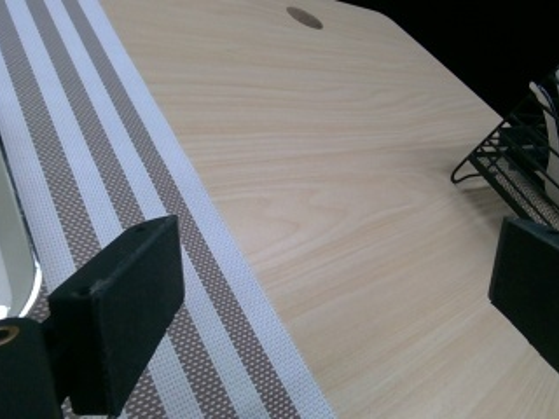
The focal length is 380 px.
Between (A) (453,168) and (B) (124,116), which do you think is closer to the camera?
(B) (124,116)

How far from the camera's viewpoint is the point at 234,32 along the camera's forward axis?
1.186ft

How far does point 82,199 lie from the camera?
18.0cm

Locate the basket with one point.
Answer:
(545, 157)

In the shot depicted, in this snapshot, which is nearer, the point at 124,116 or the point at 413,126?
the point at 124,116

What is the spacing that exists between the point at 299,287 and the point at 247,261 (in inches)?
1.18

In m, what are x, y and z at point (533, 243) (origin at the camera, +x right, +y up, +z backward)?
(0.057, -0.008, -0.081)

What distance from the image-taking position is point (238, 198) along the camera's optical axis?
8.63 inches

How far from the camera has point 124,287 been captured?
7.1 cm

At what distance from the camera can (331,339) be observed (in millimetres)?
181

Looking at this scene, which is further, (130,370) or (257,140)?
(257,140)

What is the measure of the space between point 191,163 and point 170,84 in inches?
3.02

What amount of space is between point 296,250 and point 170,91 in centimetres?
14.2

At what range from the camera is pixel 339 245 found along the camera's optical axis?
22.5 cm

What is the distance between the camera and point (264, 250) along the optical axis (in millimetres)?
202

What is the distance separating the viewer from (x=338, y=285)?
0.205 meters

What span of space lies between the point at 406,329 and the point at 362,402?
5.3 cm

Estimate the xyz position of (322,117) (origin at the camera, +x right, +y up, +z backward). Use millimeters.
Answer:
(37, 77, -319)
